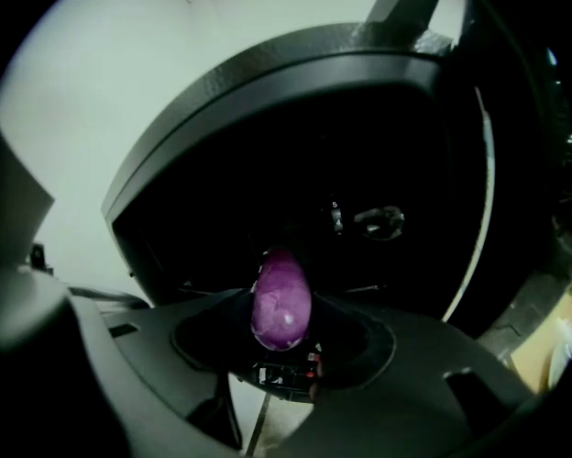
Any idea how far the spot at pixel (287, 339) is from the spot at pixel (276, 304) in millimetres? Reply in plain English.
As the crow flies, the spot at pixel (287, 339) to the spot at pixel (276, 304) is 22 millimetres.
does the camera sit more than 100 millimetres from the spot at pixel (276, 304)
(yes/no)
no
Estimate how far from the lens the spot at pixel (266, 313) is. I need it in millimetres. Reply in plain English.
The spot at pixel (266, 313) has a depth from the camera of 79 millimetres.
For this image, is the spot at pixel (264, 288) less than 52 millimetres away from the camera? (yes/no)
no
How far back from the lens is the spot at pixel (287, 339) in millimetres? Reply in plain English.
The depth of the spot at pixel (287, 339) is 69 millimetres.
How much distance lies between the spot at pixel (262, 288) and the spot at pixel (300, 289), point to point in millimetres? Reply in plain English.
The spot at pixel (262, 288) and the spot at pixel (300, 289) are 27 millimetres apart.
